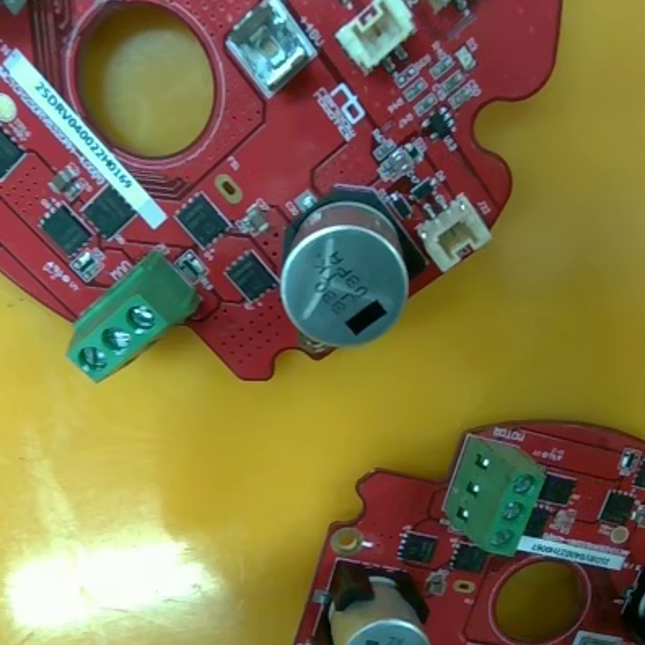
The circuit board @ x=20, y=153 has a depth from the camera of 3.5 in.
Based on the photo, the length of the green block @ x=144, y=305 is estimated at 0.8 in.
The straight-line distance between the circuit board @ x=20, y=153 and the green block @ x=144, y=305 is 1.2 in.
